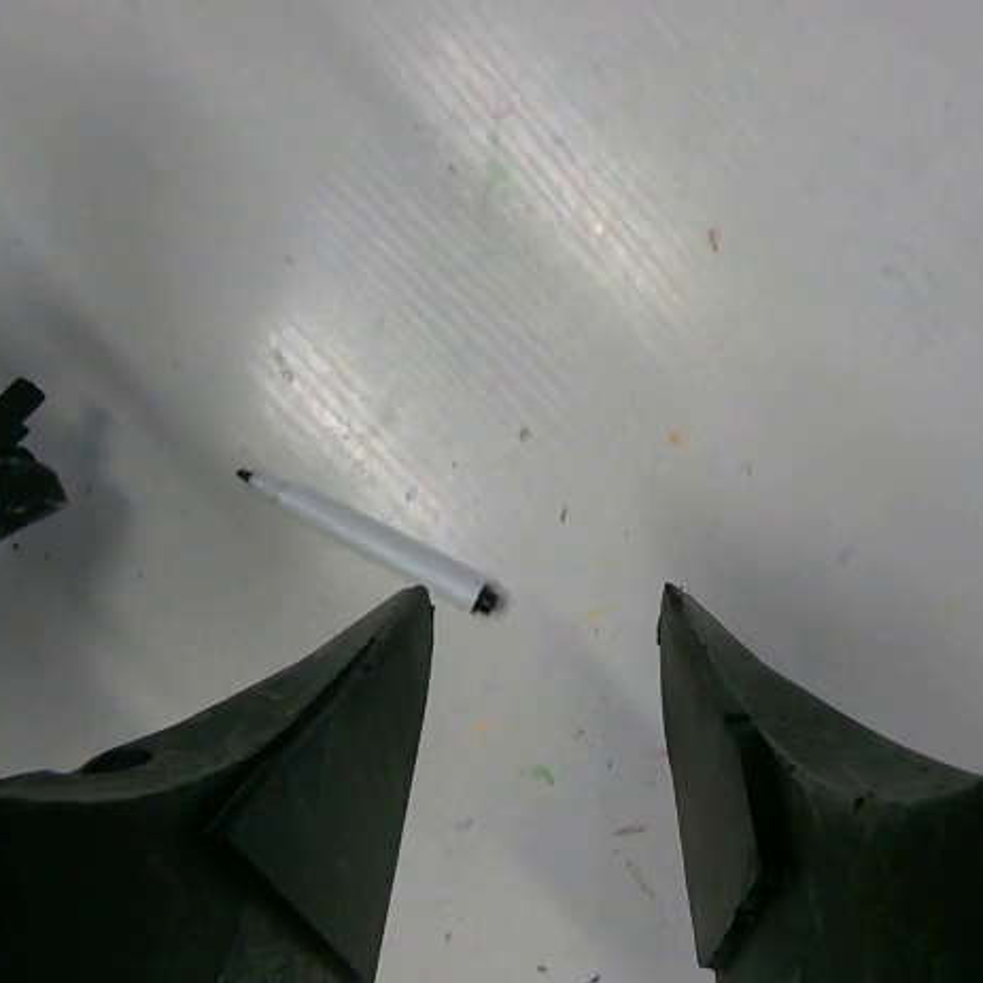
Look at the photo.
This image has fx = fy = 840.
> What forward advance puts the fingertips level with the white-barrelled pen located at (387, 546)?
7.0 centimeters
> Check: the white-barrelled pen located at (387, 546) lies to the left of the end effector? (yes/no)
yes
